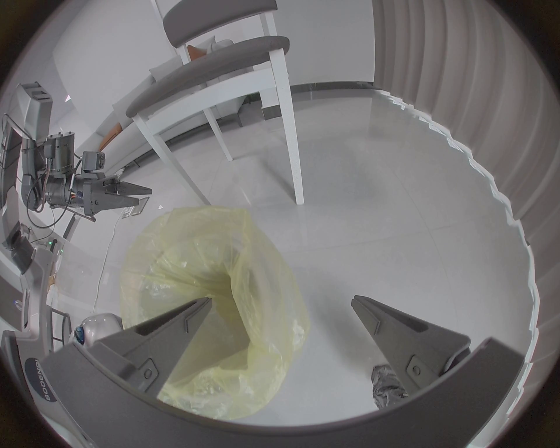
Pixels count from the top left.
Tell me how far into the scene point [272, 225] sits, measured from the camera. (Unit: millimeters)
Around 482 millimeters
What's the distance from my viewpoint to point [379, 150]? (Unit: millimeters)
Around 594 millimeters
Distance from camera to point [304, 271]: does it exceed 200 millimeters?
Yes
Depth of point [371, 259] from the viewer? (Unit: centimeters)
Around 36 centimeters
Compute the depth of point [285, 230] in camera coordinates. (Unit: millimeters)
Around 463 millimeters
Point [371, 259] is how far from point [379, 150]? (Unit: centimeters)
Around 55 centimeters
